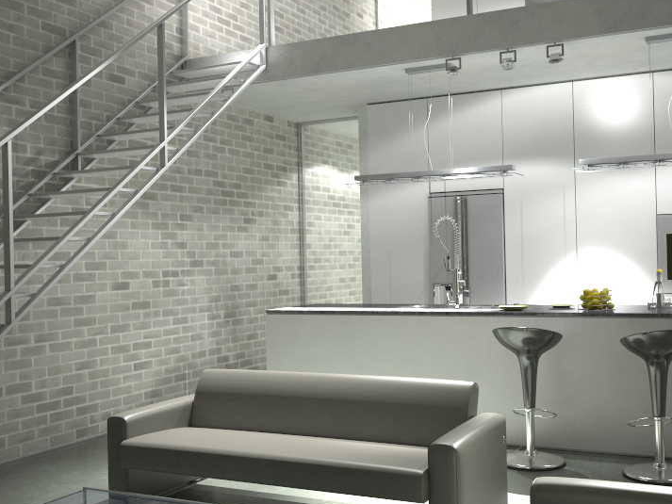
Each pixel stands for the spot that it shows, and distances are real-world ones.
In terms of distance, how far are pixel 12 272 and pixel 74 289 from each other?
1.71 m

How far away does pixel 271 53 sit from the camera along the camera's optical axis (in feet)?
24.4

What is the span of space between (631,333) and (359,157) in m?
3.83

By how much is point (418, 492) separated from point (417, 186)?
494cm

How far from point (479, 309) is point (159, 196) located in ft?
10.0

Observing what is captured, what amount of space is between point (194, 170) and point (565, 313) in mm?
3853

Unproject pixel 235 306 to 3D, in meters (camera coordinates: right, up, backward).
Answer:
(-1.03, -0.56, -8.56)

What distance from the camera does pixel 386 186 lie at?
8.57 m

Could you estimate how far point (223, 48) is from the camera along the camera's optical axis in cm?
849

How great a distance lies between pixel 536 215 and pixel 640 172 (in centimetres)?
99

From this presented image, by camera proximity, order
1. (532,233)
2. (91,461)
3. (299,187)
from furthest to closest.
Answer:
(299,187), (532,233), (91,461)

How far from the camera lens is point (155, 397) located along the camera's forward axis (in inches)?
292

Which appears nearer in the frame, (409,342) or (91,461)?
(91,461)

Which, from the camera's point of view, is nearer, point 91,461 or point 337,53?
point 91,461

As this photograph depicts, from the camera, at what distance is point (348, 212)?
950cm

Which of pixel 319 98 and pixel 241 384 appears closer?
pixel 241 384

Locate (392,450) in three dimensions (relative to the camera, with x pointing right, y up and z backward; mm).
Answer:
(288, -1014, -4258)

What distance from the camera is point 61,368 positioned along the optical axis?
644 centimetres

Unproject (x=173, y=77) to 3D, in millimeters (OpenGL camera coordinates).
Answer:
(-1502, 1615, -7754)

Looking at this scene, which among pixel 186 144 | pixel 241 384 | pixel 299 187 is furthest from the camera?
pixel 299 187

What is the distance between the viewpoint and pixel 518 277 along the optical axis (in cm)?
795

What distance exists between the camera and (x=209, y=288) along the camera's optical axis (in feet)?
26.8

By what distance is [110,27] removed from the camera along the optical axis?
7.02 metres
